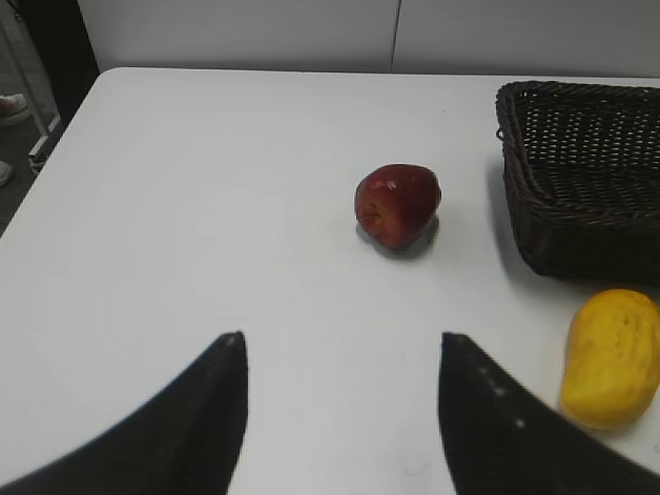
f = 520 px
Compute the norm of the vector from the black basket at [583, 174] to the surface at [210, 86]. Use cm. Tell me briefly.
About 43.7 cm.
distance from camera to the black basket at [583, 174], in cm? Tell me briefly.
I'd say 51.7 cm.
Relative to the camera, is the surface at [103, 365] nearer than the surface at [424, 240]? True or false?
true
